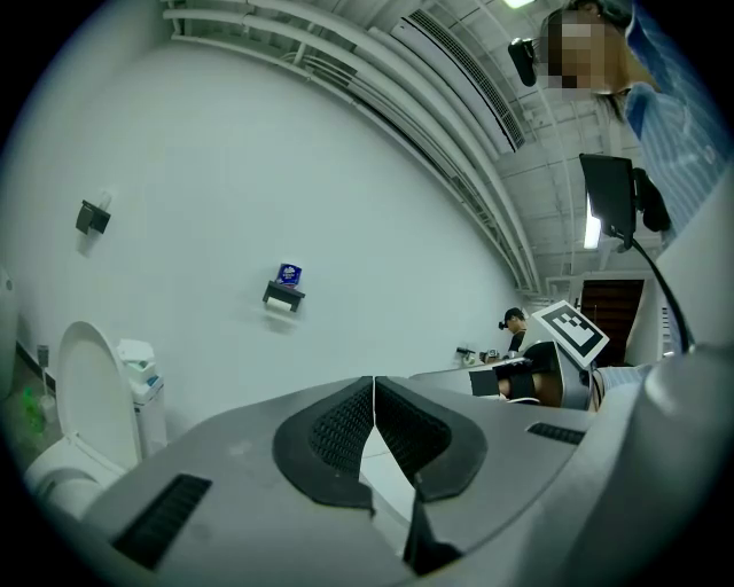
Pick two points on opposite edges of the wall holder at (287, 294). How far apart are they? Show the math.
Actual span ≈ 16.8 cm
Edges: (266, 290), (300, 302)
Span in pixels = √((300 - 266)² + (302 - 290)²) = 36 px
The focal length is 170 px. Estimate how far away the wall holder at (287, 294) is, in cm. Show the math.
Depth = focal length · actual span / span in pixels = 170 · 16.8 / 36 = 79.3 cm
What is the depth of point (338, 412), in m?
0.073
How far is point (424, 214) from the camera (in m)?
1.337
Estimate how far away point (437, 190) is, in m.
1.455
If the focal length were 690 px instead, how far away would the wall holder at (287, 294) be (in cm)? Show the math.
Depth = focal length · actual span / span in pixels = 690 · 16.8 / 36 = 322.0 cm
